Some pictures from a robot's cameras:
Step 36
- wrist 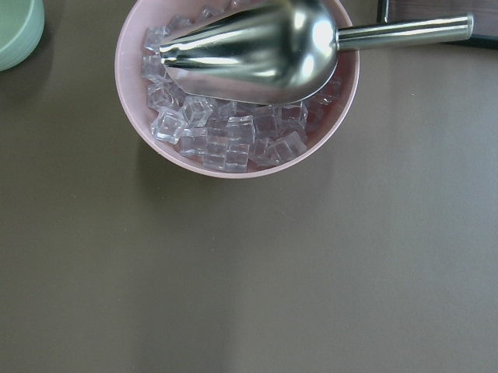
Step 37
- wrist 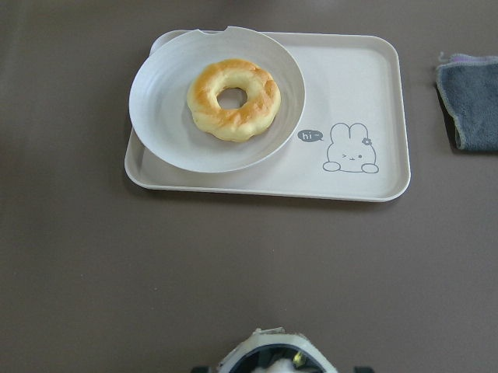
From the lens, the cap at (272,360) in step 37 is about 16.5 centimetres away.
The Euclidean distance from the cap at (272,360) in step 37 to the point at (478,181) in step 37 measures 33.1 centimetres.
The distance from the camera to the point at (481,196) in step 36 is 36.5 centimetres.
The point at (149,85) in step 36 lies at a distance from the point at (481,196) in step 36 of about 34.5 centimetres.
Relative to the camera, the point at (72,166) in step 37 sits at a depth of 40.7 centimetres.
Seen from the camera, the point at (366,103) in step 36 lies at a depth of 38.5 centimetres.
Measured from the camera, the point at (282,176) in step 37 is 39.2 centimetres away.
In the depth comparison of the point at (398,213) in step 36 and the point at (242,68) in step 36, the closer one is the point at (242,68) in step 36.
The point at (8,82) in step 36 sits 39.9 centimetres from the camera.
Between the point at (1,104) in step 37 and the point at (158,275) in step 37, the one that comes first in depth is the point at (158,275) in step 37.
